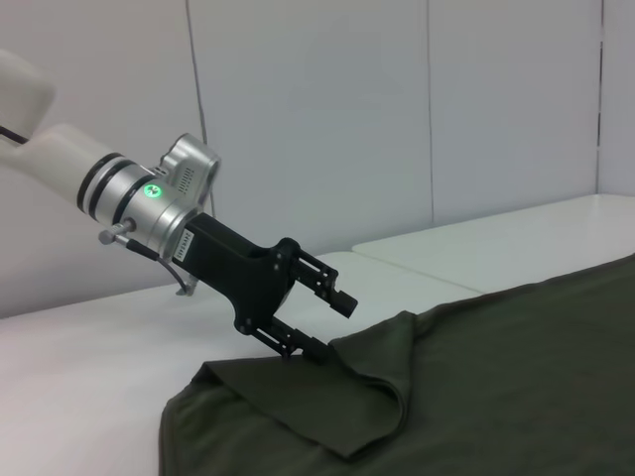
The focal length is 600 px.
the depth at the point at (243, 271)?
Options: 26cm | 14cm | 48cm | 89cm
48cm
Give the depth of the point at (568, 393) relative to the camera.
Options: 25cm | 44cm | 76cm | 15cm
44cm
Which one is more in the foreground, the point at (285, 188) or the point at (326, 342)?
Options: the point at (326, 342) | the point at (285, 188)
the point at (326, 342)
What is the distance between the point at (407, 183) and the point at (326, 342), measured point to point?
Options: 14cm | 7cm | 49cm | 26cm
49cm
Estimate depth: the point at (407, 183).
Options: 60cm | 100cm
100cm
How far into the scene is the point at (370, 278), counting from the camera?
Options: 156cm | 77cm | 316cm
77cm
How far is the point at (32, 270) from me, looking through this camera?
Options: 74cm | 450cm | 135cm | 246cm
74cm
